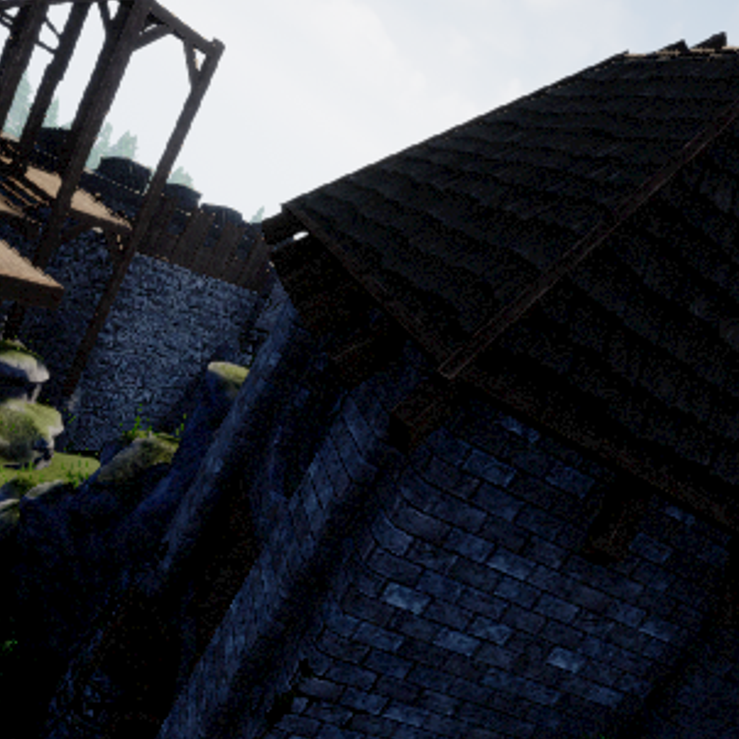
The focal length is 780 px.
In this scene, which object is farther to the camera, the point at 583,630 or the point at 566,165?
the point at 566,165

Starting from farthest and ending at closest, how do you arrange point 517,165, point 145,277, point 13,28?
point 145,277
point 13,28
point 517,165

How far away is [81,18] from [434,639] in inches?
912

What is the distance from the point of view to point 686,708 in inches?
240

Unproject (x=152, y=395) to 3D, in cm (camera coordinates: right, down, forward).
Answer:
(-883, 133, 3284)

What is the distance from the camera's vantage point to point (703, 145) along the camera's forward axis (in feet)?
18.4

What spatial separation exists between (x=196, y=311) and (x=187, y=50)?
10.3 meters

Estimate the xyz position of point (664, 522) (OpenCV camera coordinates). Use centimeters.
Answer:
(222, 116, 569)

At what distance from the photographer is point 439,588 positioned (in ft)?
17.9

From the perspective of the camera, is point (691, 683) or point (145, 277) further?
point (145, 277)

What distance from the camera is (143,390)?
32.2 metres

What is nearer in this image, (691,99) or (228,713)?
(228,713)

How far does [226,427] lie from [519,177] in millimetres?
4943

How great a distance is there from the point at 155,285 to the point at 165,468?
60.2 ft

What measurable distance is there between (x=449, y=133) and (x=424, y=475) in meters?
5.91

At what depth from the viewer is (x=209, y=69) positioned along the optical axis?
25.6m

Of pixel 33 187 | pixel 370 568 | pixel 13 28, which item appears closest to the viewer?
pixel 370 568

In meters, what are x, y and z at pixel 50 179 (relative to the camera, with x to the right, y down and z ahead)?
(-9.94, -5.56, 26.61)

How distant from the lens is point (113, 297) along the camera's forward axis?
1059 inches

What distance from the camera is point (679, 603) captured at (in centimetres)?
598

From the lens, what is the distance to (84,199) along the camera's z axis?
26.8 meters

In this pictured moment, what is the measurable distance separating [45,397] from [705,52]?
2425 centimetres

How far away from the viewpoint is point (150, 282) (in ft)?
97.5
